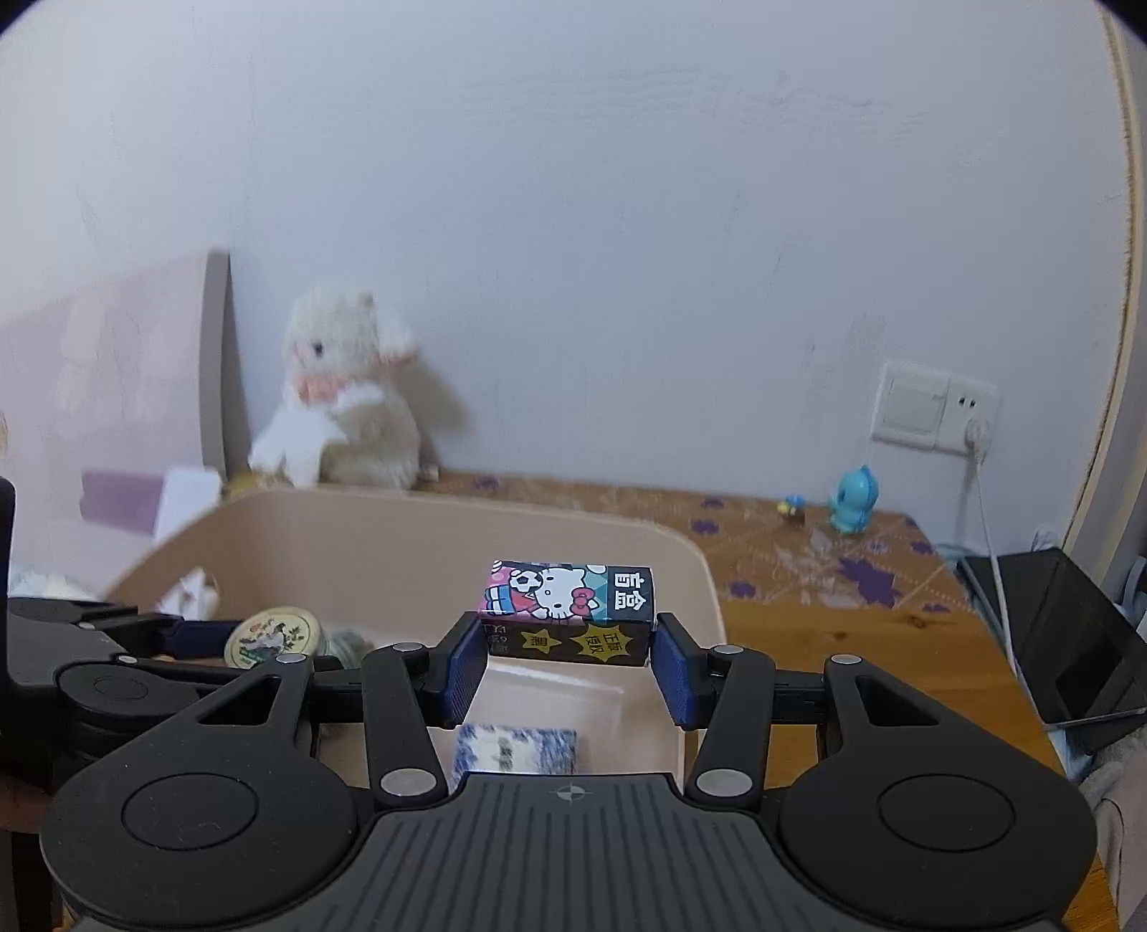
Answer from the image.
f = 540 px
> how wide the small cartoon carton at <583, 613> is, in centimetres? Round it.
3
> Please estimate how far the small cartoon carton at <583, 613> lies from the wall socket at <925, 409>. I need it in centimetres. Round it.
56
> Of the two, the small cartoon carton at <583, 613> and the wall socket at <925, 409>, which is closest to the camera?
small cartoon carton
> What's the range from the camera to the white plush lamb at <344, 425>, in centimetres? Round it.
43
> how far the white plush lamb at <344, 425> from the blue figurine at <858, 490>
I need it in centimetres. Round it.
50
